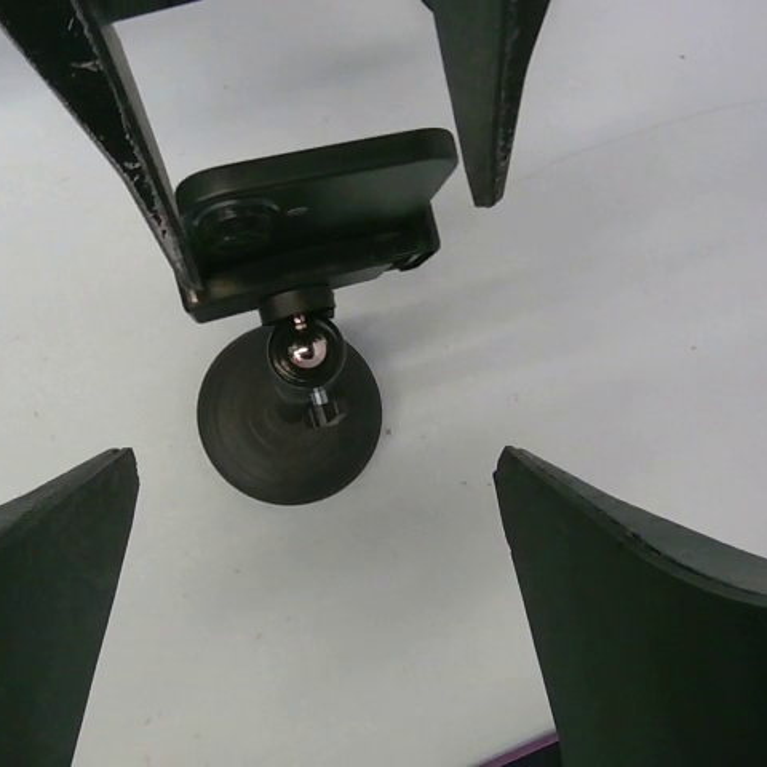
1. How far is the black phone laterally from where the fingertips are?
right 0.6 centimeters
2. Compute the distance along the gripper's forward axis from the finger tips to the black phone.
6.3 centimeters
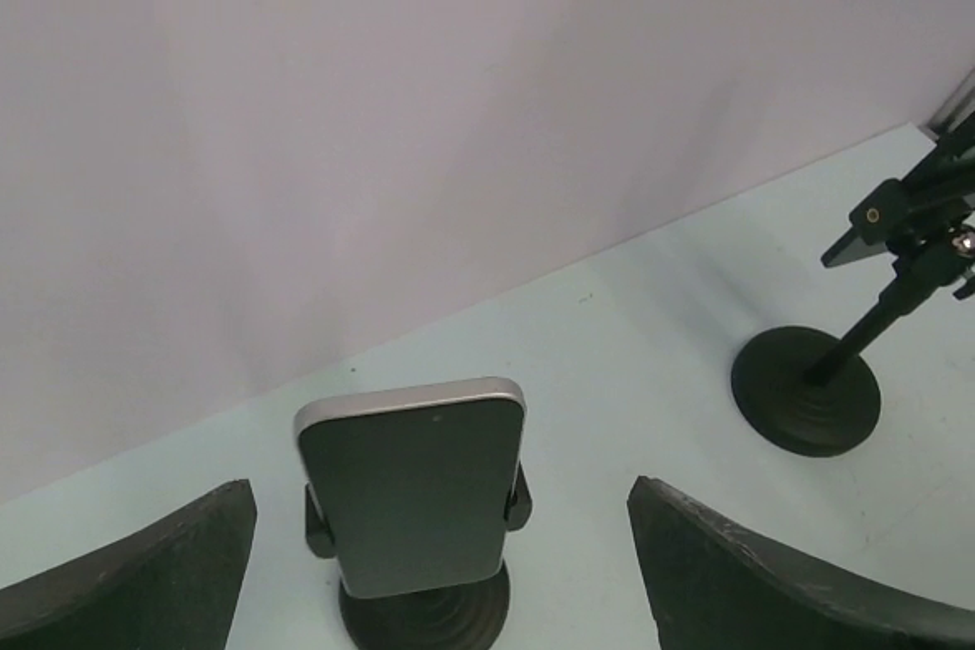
3. How far is the phone stand located at [431, 634] laterally from where the fingertips are?
left 0.9 centimeters
4. Compute the distance along the gripper's forward axis from the finger tips to the phone stand located at [431, 634].
6.5 centimeters
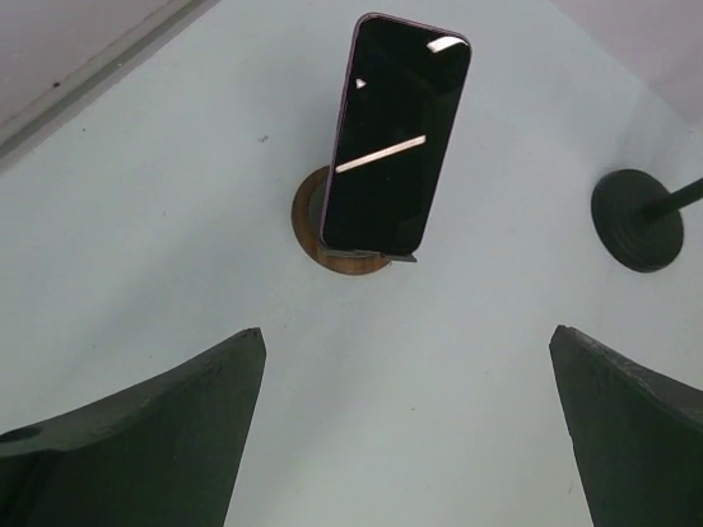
5. How far is the phone stand located at [307, 206] laterally from where the fingertips are?
left 7.8 centimeters
6. Compute the distance along the gripper's forward axis from the finger tips to the phone stand located at [307, 206].
20.1 centimeters
